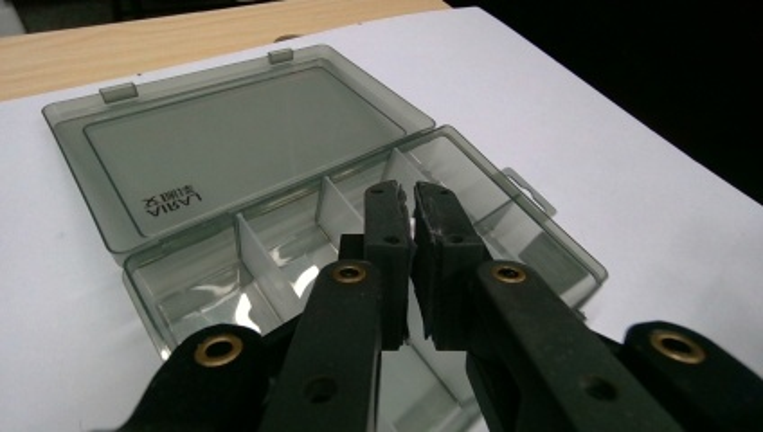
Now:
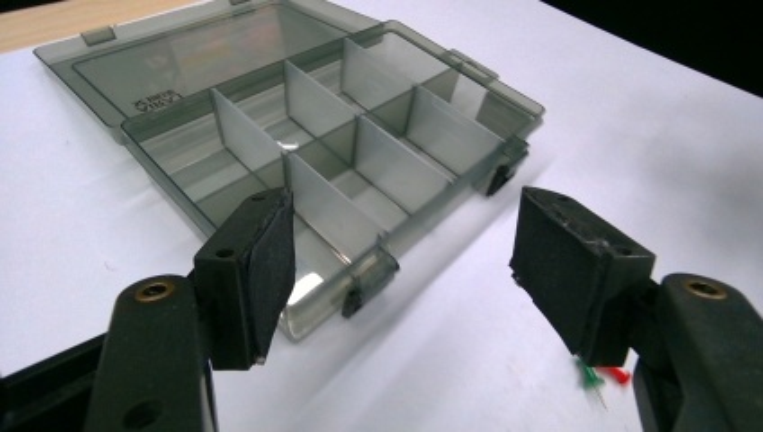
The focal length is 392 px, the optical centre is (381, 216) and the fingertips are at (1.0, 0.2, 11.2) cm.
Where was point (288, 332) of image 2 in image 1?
out of view
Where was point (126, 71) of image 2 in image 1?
[144, 147]
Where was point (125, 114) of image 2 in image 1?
[133, 218]
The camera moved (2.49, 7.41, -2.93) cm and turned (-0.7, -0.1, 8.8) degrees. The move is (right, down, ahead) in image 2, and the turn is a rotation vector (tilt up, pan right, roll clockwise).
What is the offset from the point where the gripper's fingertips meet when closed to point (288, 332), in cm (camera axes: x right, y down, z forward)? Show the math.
In image 1: out of view, so can't triangulate
Depth ≈ 16.3 cm
Right of the camera = (x - centre x) * depth / focal length = (288 - 381) * 16.3 / 392 = -3.9 cm
Down from the camera = (y - centre y) * depth / focal length = (332 - 216) * 16.3 / 392 = 4.8 cm
From the fingertips = (right, down, depth) - fingertips = (-3.9, 4.8, 16.3) - (1.0, 0.2, 11.2) = (-4.9, 4.6, 5.1) cm
Between the fingers? no
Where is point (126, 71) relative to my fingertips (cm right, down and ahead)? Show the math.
In image 1: (144, 147)
Lens distortion: small
With the camera's turn undone = (144, 147) rotated by (0.7, 0.1, -8.8) degrees = (136, 179)
Parallax in y = 179 - 71 = 108 px
Pixels from centre = 179 - 216 = -37 px
Depth = (focal length * move down - pixels from centre * move ahead) / parallax = (392 * 7.41 - (-37) * (-2.93)) / 108 = (2904.72 - 108.41) / 108 = 2796.31 / 108 = 25.9 cm
Right of the camera ≈ -17.1 cm
Down from the camera ≈ -9.7 cm
From the fingertips = (right, down, depth) - fingertips = (-17.1, -9.7, 25.9) - (1.0, 0.2, 11.2) = (-18.1, -9.9, 14.7) cm
Between the fingers? no
